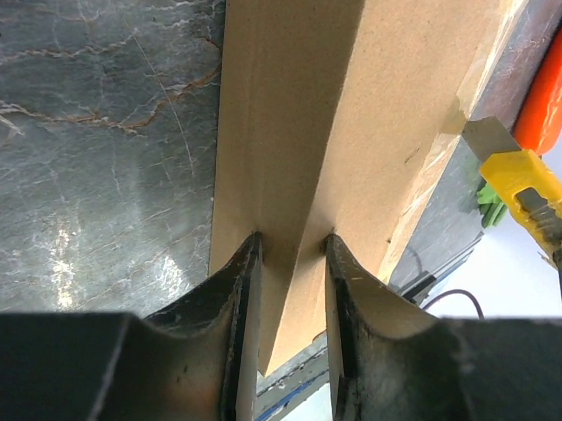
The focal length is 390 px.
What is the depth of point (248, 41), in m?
0.109
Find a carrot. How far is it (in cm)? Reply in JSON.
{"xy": [540, 121], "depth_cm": 40.0}
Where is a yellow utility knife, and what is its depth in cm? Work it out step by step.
Location: (538, 201)
Endpoints: (513, 215), (555, 178)
Size in the image = √((555 - 513)² + (215 - 178)²) = 56 px
True size ≈ 2.2 cm
Depth = focal length × true size / size in the image = 390 × 2.2 / 56 = 15.3 cm
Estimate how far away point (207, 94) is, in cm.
13.0
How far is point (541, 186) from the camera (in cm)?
14.9
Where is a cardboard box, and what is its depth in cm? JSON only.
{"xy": [360, 53], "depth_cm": 8.9}
